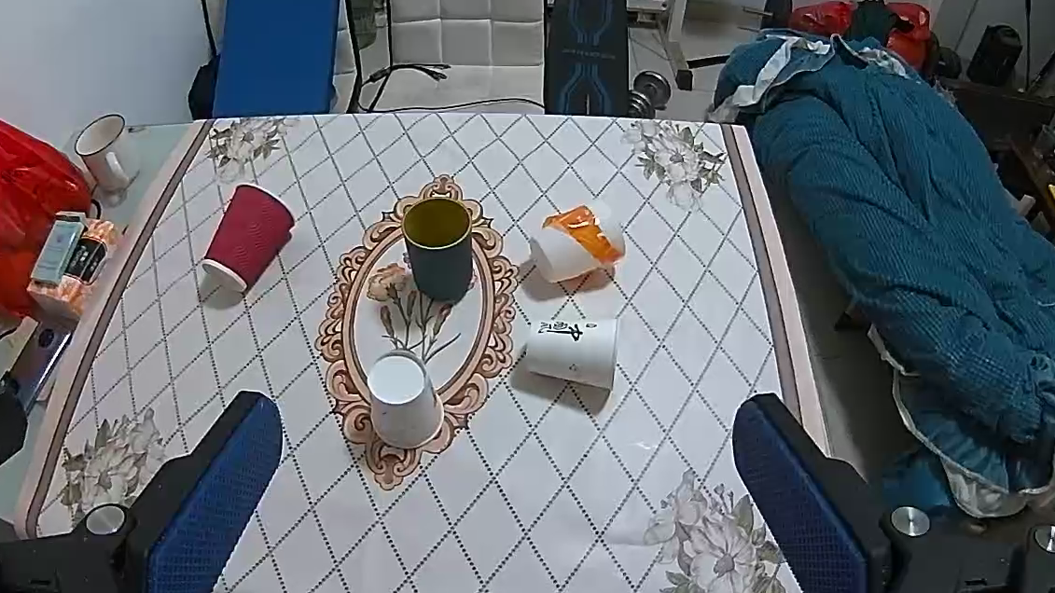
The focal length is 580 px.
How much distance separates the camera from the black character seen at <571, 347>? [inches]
about 22.1 in
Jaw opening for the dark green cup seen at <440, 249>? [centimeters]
about 6.7 cm
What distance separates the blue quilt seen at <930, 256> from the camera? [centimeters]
about 111.2 cm
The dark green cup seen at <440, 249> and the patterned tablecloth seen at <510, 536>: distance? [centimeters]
about 29.5 cm
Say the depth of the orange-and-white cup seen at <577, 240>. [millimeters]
about 641 mm
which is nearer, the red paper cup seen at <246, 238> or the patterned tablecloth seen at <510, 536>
the patterned tablecloth
